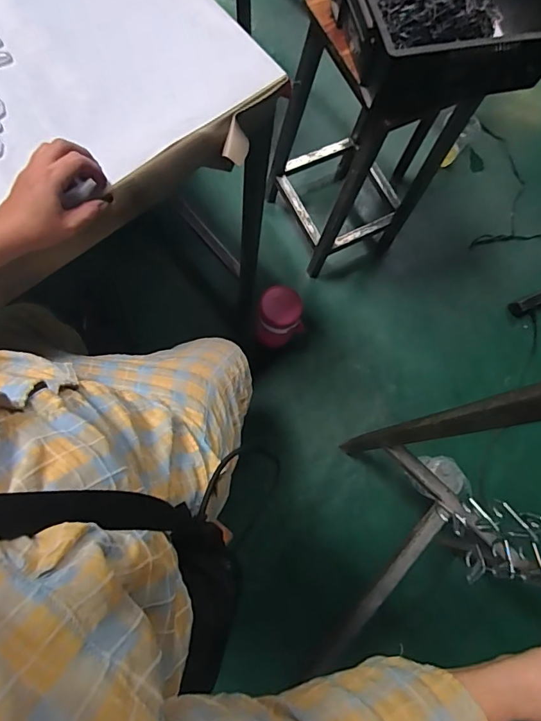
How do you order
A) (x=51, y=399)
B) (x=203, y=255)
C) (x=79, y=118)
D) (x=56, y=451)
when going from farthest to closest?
(x=203, y=255) → (x=79, y=118) → (x=51, y=399) → (x=56, y=451)

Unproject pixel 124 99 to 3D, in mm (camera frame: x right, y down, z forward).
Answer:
(-177, -315, 546)

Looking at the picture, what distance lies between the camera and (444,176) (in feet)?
4.997

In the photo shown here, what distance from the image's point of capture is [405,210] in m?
1.247

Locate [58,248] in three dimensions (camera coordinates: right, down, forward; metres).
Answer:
(-0.231, -0.122, 0.492)

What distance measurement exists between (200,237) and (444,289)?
0.779 meters

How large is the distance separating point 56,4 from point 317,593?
4.018ft

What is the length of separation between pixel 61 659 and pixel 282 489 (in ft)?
3.475

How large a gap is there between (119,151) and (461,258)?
1.222 m

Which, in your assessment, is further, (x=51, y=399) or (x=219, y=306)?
(x=219, y=306)

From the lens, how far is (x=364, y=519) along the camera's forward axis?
1.188 m

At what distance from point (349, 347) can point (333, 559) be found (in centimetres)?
58.9

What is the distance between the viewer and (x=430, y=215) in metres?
1.475

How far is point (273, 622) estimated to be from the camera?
1.071 meters

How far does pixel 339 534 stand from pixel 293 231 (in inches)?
34.75

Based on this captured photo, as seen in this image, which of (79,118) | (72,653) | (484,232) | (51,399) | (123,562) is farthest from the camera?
(484,232)

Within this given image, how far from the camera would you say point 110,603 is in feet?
0.636

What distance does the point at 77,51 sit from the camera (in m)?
0.555

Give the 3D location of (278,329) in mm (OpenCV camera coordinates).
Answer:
(22, -75, 1095)

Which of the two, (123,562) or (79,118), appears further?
(79,118)

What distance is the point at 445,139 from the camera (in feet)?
3.308

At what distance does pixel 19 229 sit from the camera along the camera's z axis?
1.461 feet

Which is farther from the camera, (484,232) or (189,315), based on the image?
(484,232)
